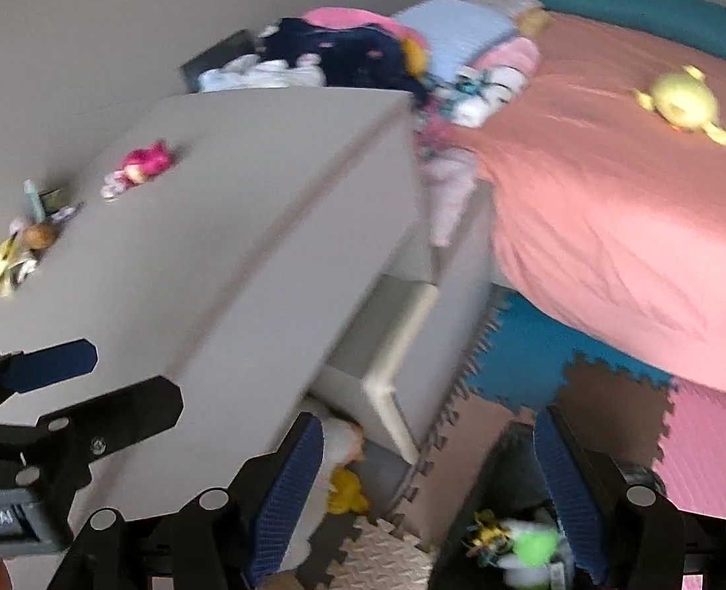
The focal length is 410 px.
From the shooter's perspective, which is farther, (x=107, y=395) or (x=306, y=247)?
(x=306, y=247)

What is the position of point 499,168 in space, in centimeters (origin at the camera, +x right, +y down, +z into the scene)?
(25.6, -24.7, 72.7)

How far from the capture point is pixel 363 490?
2.796 feet

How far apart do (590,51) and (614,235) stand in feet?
2.656

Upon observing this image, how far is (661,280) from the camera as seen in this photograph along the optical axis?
0.628 metres

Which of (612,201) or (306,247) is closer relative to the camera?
(306,247)

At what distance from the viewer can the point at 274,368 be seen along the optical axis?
1.135 feet

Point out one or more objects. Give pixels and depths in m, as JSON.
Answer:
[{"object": "open drawer", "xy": [389, 372], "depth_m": 0.556}, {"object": "plush toy", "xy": [336, 460], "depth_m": 0.746}, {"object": "pink toy", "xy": [146, 163], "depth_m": 0.386}]

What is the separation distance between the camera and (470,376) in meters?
0.962

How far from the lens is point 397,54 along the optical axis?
0.589 meters

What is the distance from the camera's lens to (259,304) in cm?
30.2

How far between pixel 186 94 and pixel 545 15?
134.1cm

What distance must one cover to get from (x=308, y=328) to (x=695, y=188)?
76.6 cm

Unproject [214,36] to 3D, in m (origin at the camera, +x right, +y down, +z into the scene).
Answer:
(-0.307, -0.495, 0.633)

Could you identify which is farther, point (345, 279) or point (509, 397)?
point (509, 397)

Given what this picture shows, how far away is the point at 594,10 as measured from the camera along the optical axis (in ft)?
3.827

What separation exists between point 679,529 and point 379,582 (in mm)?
847

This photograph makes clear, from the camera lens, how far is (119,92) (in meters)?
0.534
